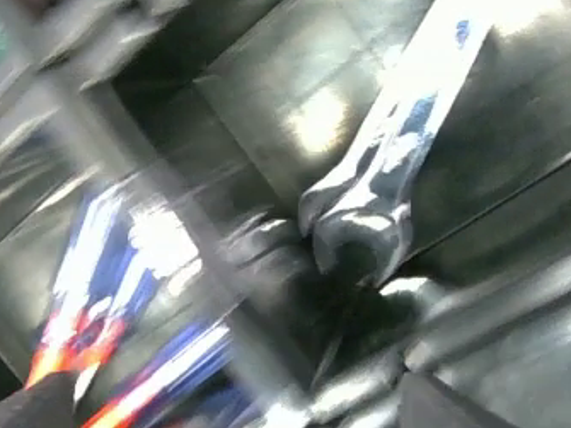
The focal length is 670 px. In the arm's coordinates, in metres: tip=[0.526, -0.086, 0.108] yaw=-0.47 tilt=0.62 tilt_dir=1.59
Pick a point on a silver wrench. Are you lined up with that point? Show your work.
Silver wrench: at (363, 234)
Where the gripper would land if lowered vertically: (286, 320)
Gap right in the picture ~ 0.012 m
Gap up in the picture ~ 0.012 m
Picture right, in the arm's axes = (cos(yaw), sin(yaw)) = (cos(-0.47), sin(-0.47)) = (0.892, -0.453)
Picture up, in the arm's axes = (-sin(yaw), cos(yaw)) = (0.453, 0.892)
Move = gap right * picture right + gap up * picture up = 0.012 * (0.892, -0.453) + 0.012 * (0.453, 0.892) = (0.016, 0.005) m
Target = tip + move = (0.526, -0.086) + (0.016, 0.005) = (0.542, -0.081) m
Distance to move = sqrt(0.016**2 + 0.005**2) = 0.017 m
Lined up (within 0.02 m)? 0.017 < 0.02, so yes
